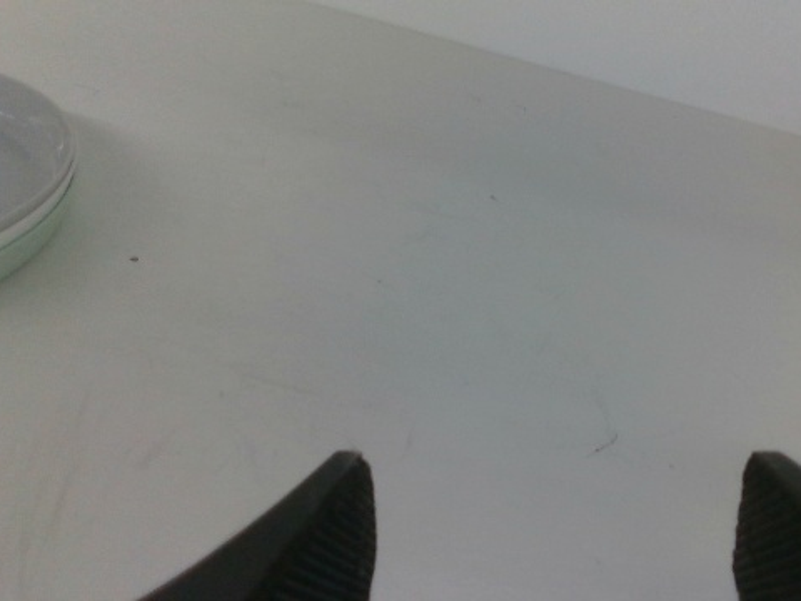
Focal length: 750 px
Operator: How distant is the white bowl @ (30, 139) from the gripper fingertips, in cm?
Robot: About 35.7 centimeters.
